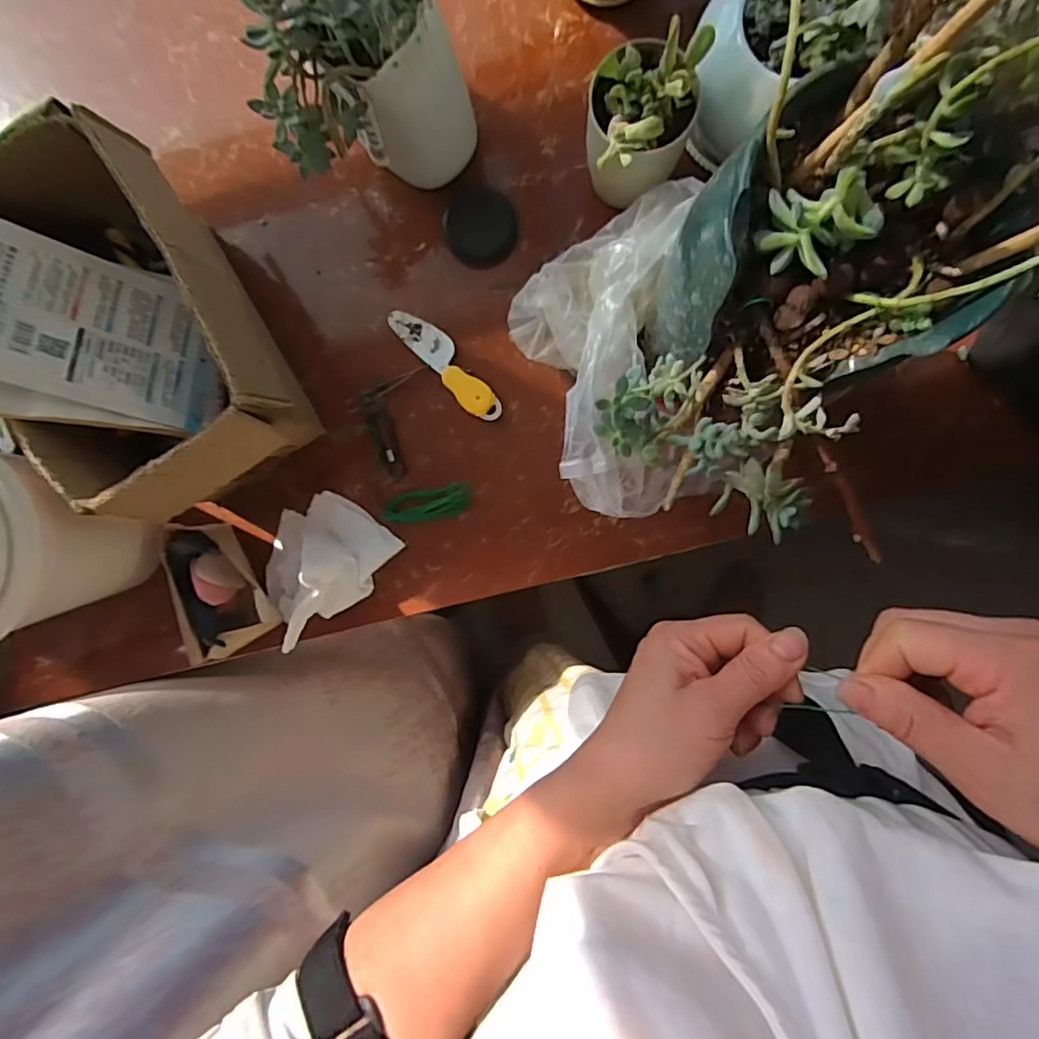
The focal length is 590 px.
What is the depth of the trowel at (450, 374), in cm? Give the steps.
Edge pixels: (396, 310), (496, 420)
Physical size parallel to the image plane ≈ 13.3 cm
Size in pixels = √((496 - 396)² + (420 - 310)²) = 149 px
Depth = focal length · physical size / size in pixels = 590 · 13.3 / 149 = 52.7 cm
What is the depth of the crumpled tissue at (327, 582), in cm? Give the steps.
Edge pixels: (284, 622), (401, 540)
Physical size parallel to the image plane ≈ 12.7 cm
Size in pixels = √((401 - 284)² + (622 - 540)²) = 143 px
Depth = focal length · physical size / size in pixels = 590 · 12.7 / 143 = 52.4 cm
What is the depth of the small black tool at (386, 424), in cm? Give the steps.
Edge pixels: (419, 367), (400, 478)
Physical size parallel to the image plane ≈ 10.2 cm
Size in pixels = √((419 - 400)² + (478 - 367)²) = 113 px
Depth = focal length · physical size / size in pixels = 590 · 10.2 / 113 = 53.3 cm
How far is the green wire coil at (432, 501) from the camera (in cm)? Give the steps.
Edge pixels: (382, 512), (472, 496)
Physical size parallel to the image plane ≈ 8.2 cm
Size in pixels = √((472 - 382)² + (512 - 496)²) = 91 px
Depth = focal length · physical size / size in pixels = 590 · 8.2 / 91 = 53.2 cm
